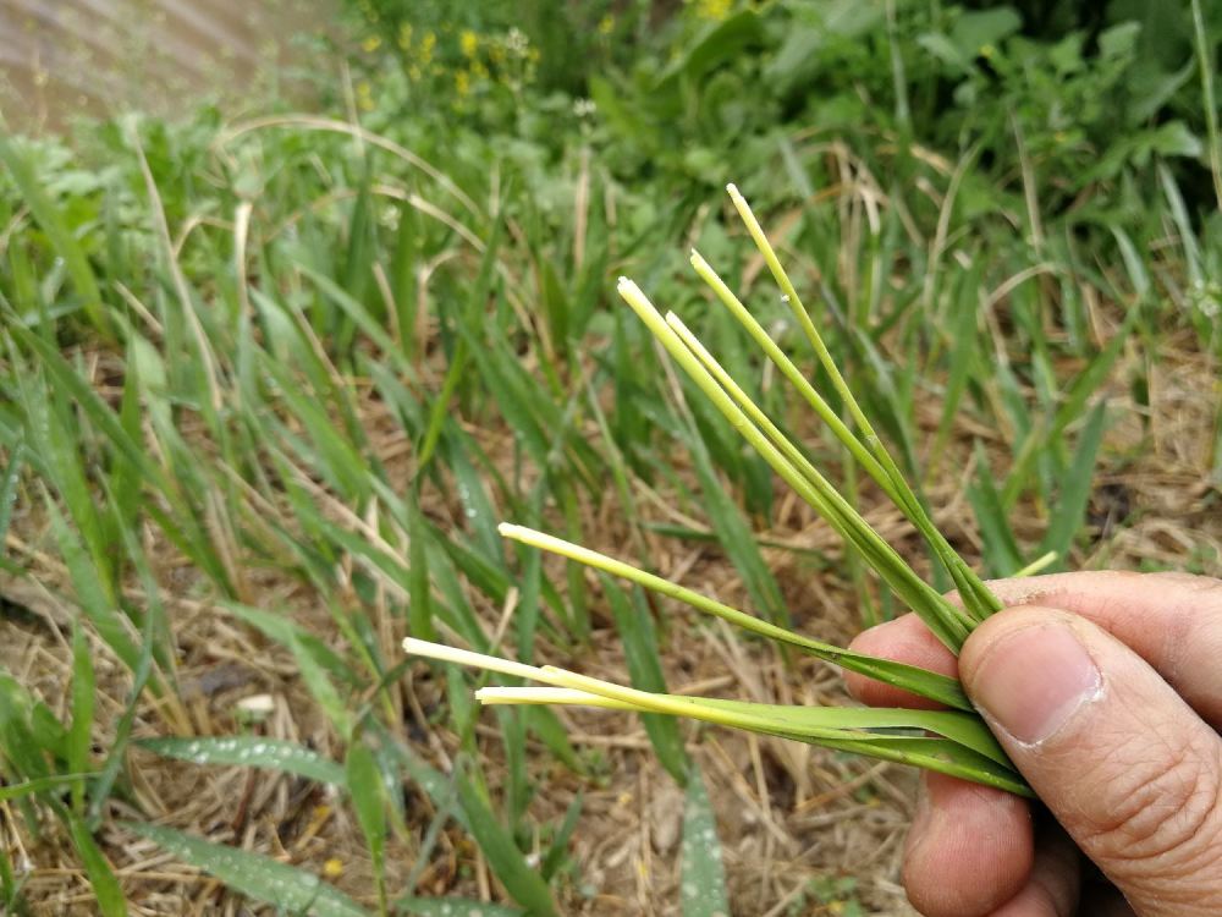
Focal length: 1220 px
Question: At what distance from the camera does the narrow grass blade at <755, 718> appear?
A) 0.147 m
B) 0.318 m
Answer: A)

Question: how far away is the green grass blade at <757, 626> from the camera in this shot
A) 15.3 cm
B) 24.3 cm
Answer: A)

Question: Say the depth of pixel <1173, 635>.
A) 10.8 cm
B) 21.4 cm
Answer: B)

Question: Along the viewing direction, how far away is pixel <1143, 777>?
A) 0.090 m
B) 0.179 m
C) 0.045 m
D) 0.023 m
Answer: B)

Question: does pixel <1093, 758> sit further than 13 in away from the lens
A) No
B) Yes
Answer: A)

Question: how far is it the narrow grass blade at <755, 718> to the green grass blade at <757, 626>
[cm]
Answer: 1.2 cm

